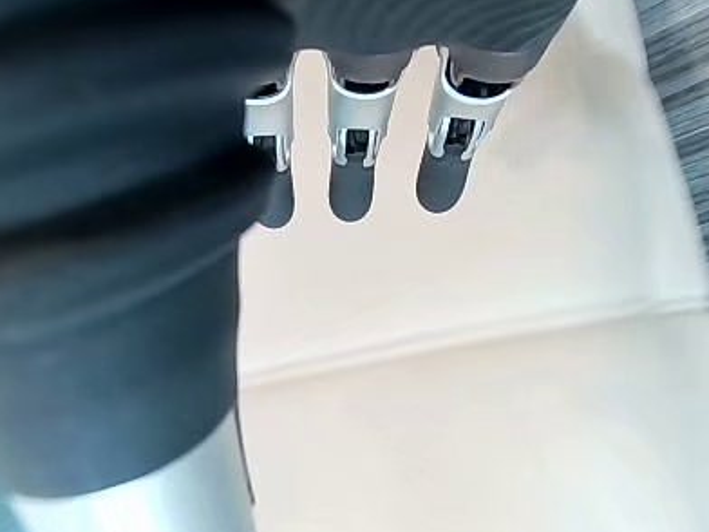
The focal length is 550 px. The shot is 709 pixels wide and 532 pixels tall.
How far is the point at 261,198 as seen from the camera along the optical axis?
0.07 metres

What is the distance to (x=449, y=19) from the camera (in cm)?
8.6

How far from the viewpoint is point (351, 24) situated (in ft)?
0.27

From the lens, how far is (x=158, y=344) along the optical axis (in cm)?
6.3

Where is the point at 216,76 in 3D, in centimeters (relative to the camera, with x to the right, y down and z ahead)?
(-1.5, -2.1, 6.0)

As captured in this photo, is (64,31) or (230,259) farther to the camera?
(230,259)

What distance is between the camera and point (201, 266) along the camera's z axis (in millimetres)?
66

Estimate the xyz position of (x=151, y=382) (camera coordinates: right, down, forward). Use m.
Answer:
(-0.024, 0.014, 0.062)

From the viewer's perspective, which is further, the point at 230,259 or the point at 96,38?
the point at 230,259

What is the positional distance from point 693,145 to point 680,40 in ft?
0.34

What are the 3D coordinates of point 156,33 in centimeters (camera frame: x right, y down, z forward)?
(-2.0, -2.3, 5.3)

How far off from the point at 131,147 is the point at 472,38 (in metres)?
0.06

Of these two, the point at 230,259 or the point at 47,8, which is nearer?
the point at 47,8

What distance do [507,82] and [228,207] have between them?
0.279ft

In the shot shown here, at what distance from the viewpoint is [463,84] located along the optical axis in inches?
5.32

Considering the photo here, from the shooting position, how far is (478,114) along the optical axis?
0.15m

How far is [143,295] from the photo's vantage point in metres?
0.06

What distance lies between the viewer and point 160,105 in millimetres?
56
